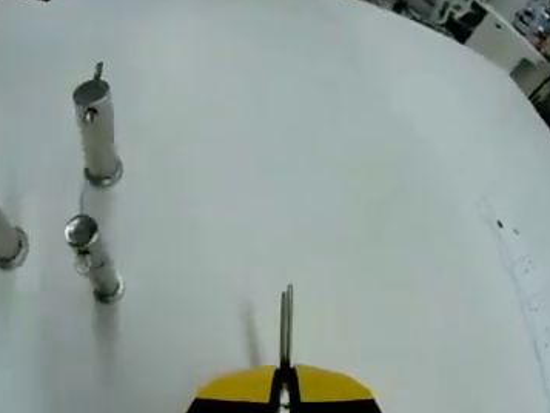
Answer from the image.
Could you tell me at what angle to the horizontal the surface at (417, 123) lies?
0 degrees.

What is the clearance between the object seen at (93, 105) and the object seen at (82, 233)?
5.3 centimeters.

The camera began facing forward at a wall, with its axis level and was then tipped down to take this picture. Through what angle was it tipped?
53 degrees.

